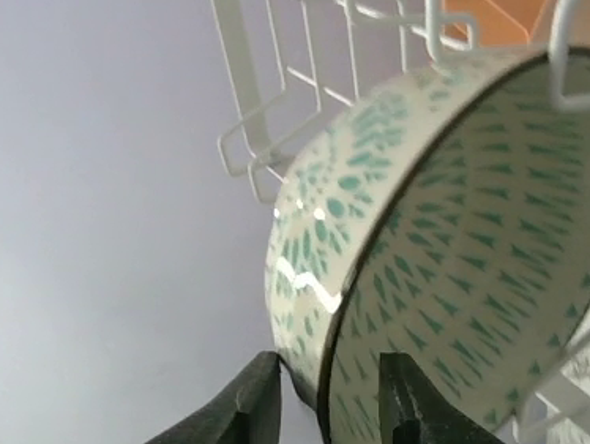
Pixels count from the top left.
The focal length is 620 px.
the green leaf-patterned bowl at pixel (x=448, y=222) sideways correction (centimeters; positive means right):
3.4
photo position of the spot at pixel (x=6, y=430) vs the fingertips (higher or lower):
lower
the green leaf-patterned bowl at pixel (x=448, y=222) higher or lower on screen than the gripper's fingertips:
higher
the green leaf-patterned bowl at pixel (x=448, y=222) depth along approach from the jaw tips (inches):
1.9
